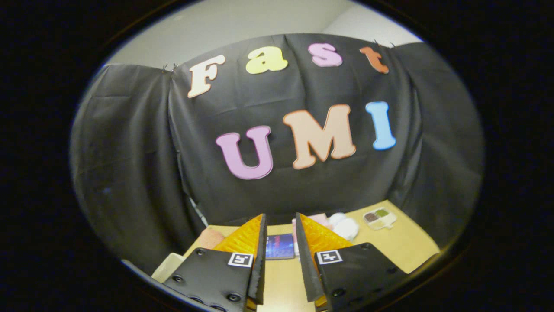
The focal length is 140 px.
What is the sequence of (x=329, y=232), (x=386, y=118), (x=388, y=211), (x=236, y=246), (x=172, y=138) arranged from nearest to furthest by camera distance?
1. (x=236, y=246)
2. (x=329, y=232)
3. (x=388, y=211)
4. (x=386, y=118)
5. (x=172, y=138)

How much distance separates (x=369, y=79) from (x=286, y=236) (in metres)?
1.113

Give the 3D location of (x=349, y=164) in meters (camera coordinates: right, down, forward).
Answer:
(0.375, 0.017, 0.712)

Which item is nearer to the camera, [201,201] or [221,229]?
[221,229]

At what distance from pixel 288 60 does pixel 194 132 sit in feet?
2.547

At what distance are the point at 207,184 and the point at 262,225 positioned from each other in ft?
2.789

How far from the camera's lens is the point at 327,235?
96mm

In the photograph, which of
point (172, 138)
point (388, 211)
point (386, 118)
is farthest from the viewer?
point (172, 138)

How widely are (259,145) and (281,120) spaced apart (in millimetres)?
193

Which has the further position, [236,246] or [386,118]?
[386,118]

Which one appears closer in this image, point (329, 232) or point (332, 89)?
point (329, 232)

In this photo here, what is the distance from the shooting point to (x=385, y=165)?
0.685 meters

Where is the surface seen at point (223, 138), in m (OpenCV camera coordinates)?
(-0.321, -0.149, 0.757)

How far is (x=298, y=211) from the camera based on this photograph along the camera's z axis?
0.797m

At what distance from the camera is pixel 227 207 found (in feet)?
2.773

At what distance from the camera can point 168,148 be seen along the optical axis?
2.317 ft

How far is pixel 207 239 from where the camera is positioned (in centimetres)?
50.1

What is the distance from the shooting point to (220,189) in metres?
0.828

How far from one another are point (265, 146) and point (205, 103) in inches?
19.64

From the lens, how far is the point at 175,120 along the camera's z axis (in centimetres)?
72.1

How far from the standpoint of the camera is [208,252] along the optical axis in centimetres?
6.3

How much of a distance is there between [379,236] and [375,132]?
626 millimetres

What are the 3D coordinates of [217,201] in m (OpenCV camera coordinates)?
(-0.414, 0.302, 0.840)
